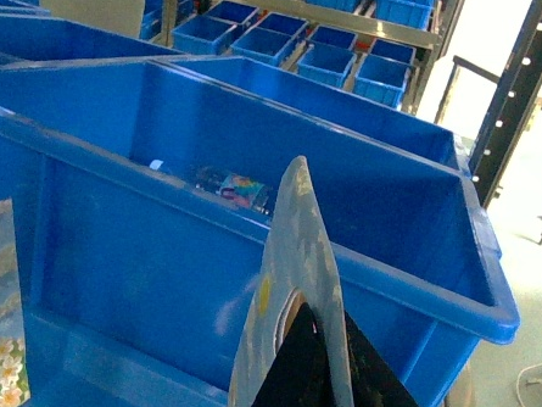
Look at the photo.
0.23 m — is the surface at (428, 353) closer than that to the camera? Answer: no
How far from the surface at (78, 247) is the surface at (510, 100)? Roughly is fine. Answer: 0.62 m
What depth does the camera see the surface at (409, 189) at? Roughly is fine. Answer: 0.63 m
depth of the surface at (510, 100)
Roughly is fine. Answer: 0.69 m
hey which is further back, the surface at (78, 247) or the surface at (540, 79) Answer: the surface at (540, 79)
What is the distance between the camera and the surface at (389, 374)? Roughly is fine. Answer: 0.07 m
